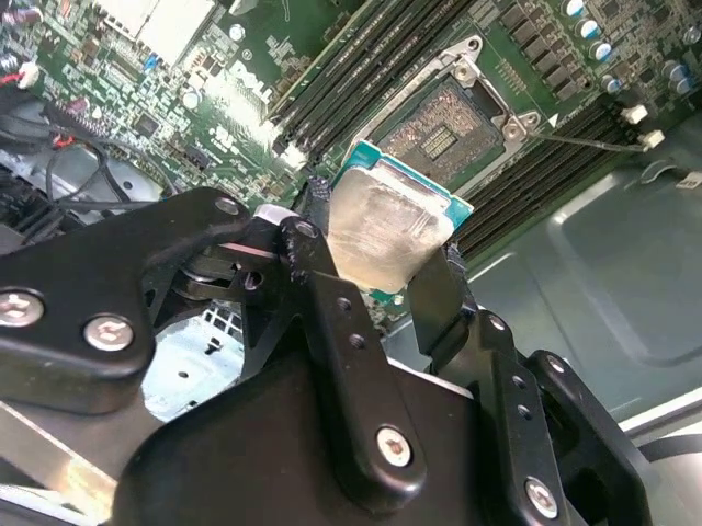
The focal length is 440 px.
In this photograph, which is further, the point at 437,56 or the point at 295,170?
the point at 295,170

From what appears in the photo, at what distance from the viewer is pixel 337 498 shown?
0.194 feet

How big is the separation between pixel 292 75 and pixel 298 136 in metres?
0.03

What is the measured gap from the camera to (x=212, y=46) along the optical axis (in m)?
0.23

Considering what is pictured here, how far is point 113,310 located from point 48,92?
250mm

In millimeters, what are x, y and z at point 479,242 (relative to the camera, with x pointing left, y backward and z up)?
(-89, -297, 12)

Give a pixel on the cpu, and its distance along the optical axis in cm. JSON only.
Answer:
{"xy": [383, 218], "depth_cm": 14.2}

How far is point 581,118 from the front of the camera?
24.7 centimetres

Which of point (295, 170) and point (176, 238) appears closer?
point (176, 238)

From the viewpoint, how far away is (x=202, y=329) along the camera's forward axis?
9.69 inches

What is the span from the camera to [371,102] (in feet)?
0.80

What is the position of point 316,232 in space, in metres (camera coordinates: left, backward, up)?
(0.009, -0.115, 0.007)

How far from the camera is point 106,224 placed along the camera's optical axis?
0.260 ft

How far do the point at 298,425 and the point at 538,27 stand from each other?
0.24 metres

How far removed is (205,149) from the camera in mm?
264

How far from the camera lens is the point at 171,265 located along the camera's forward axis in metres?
0.09

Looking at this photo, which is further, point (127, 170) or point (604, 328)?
point (127, 170)

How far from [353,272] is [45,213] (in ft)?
0.60
